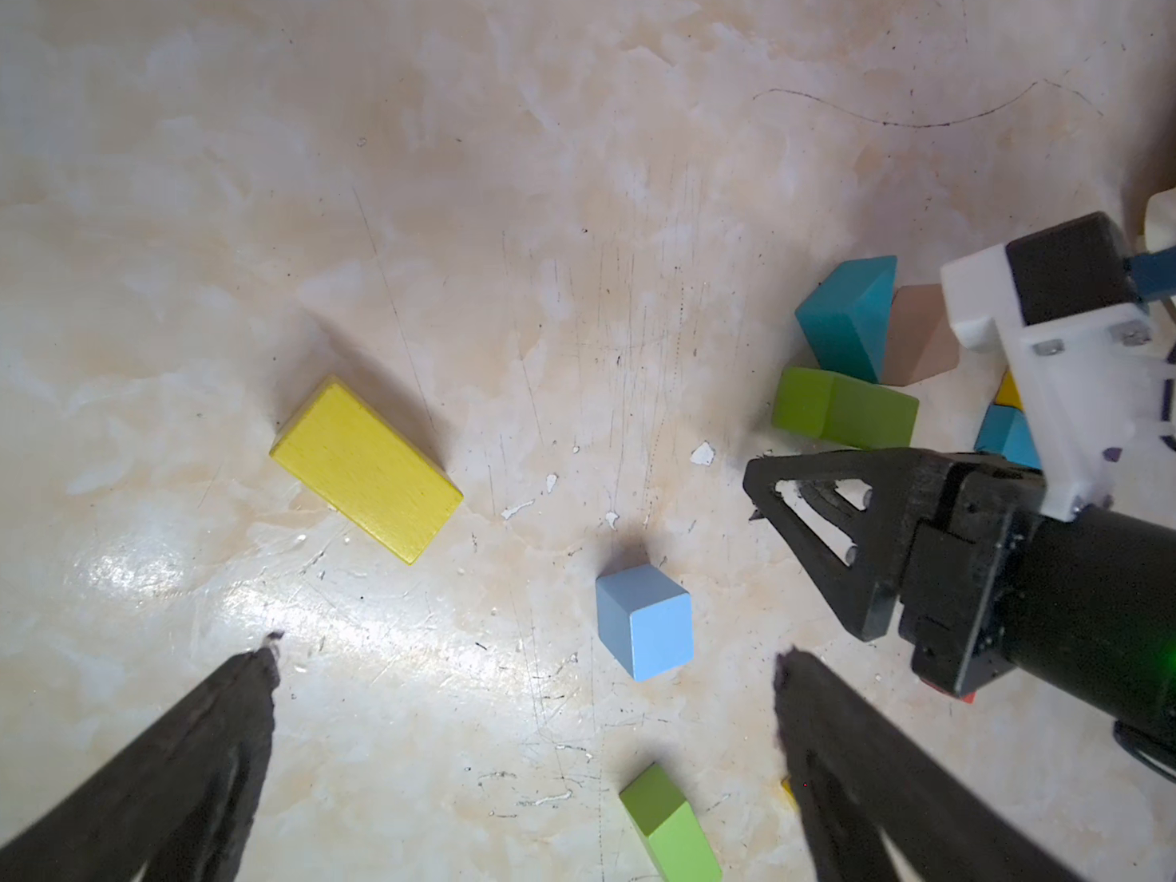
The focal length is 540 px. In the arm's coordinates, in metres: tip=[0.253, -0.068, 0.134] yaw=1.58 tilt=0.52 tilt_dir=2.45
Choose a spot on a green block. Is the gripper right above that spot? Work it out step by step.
Green block: at (836, 408)
Spot straight below the gripper: (419, 519)
Offset right in the picture ≈ 0.192 m
Offset up in the picture ≈ 0.027 m
Picture right, in the arm's axes = (cos(yaw), sin(yaw)) = (cos(1.58), sin(1.58)) = (-0.009, 1.000)
Picture up, in the arm's axes = (-sin(yaw), cos(yaw)) = (-1.000, -0.009)
Move = offset right × picture right + offset up × picture up = 0.192 × (-0.009, 1.000) + 0.027 × (-1.000, -0.009) = (-0.029, 0.192) m
Target = tip + move = (0.253, -0.068) + (-0.029, 0.192) = (0.224, 0.124) m
Length of the move = √((-0.029)² + 0.192²) = 0.194 m
Lined up (within 0.02 m)? 0.194 ≥ 0.02, so no
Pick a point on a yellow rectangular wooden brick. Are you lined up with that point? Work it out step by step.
Yellow rectangular wooden brick: at (341, 451)
Spot straight below the gripper: (419, 519)
Offset right in the picture ≈ -0.025 m
Offset up in the picture ≈ 0.024 m
Picture right, in the arm's axes = (cos(yaw), sin(yaw)) = (cos(1.58), sin(1.58)) = (-0.009, 1.000)
Picture up, in the arm's axes = (-sin(yaw), cos(yaw)) = (-1.000, -0.009)
Move = offset right × picture right + offset up × picture up = -0.025 × (-0.009, 1.000) + 0.024 × (-1.000, -0.009) = (-0.024, -0.025) m
Target = tip + move = (0.253, -0.068) + (-0.024, -0.025) = (0.229, -0.093) m
Length of the move = √((-0.024)² + (-0.025)²) = 0.035 m
Lined up (within 0.02 m)? 0.035 ≥ 0.02, so no
